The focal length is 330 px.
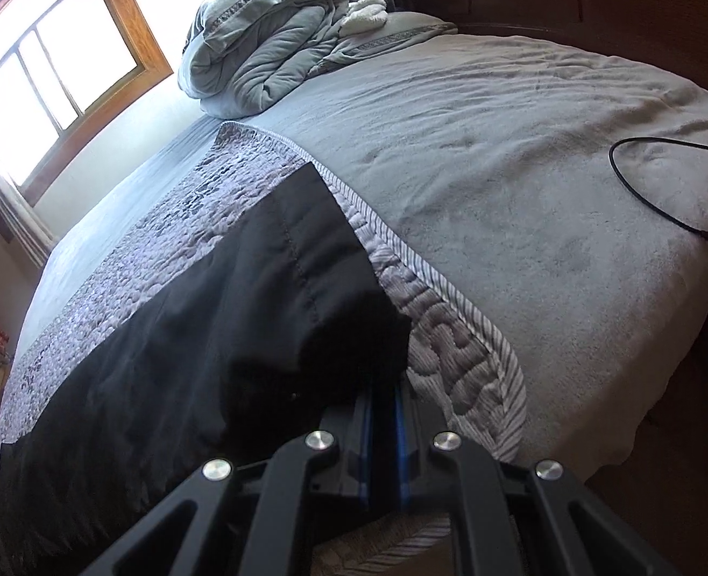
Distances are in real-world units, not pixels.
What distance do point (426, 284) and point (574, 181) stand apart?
0.162m

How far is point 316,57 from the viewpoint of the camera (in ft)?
2.619

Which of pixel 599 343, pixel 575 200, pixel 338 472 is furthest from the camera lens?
pixel 575 200

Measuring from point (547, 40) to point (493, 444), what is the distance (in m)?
0.852

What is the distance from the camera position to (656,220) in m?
0.169

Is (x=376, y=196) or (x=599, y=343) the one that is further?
(x=376, y=196)

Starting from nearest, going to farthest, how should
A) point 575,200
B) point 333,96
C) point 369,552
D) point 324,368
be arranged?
point 324,368 < point 369,552 < point 575,200 < point 333,96

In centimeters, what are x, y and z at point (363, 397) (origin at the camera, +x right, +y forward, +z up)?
(0.2, 9.0, -3.1)

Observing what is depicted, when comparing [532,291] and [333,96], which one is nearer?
[532,291]

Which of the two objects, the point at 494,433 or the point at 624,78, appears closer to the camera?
the point at 494,433

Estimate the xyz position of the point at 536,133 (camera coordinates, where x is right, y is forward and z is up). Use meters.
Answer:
(0.177, 0.268, 0.157)

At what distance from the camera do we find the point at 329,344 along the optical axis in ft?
0.323

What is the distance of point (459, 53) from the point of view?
548 mm

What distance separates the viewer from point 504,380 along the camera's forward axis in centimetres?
14.2

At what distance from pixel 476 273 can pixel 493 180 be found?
10.1 centimetres

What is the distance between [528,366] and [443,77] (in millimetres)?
491

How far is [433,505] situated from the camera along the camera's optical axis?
0.191ft

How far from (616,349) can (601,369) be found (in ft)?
0.053

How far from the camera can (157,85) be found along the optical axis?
4.825 ft

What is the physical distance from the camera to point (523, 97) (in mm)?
329

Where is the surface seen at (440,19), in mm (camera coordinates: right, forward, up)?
(252, 772, 864)

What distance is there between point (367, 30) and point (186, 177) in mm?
627

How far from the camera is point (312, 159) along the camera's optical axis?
0.383 metres
